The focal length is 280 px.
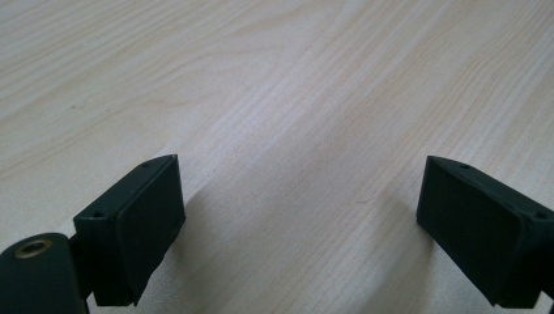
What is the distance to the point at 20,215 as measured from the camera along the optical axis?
100mm

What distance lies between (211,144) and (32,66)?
0.100 metres

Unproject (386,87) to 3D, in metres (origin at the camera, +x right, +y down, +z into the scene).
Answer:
(0.049, -0.032, 0.128)

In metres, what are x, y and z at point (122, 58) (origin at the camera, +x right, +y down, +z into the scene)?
(-0.075, -0.048, 0.136)

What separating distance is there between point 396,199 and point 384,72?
6.2cm

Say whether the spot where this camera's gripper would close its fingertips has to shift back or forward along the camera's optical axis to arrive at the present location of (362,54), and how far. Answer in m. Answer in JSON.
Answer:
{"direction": "forward", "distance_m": 0.024}

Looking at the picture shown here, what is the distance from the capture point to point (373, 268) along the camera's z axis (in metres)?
0.092

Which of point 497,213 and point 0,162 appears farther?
point 0,162

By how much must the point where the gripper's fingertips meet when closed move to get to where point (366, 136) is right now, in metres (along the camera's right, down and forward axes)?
(0.027, -0.016, 0.002)

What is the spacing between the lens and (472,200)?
69 mm

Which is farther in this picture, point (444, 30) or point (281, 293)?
point (444, 30)

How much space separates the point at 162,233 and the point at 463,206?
0.079 meters

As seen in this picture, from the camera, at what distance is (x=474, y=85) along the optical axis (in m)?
0.129

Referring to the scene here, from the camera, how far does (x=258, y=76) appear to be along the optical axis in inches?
5.14

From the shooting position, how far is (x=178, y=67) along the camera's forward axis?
5.24 inches

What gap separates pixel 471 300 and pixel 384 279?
0.088 ft

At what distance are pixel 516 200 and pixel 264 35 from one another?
12.3cm

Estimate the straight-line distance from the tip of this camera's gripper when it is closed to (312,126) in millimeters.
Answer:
21

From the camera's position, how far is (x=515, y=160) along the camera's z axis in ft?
0.363

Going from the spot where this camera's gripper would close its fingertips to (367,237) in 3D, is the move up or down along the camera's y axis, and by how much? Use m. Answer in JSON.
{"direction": "down", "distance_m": 0.020}

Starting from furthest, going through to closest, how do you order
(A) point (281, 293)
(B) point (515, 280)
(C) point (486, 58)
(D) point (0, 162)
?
1. (C) point (486, 58)
2. (D) point (0, 162)
3. (A) point (281, 293)
4. (B) point (515, 280)

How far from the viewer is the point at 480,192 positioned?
67 mm

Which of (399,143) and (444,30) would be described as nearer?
(399,143)

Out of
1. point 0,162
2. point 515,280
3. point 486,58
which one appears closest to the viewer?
point 515,280

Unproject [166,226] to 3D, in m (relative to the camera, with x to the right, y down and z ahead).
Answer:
(-0.031, 0.019, 0.078)

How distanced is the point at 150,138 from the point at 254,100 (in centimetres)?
4.6

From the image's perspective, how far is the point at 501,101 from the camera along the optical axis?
124 mm
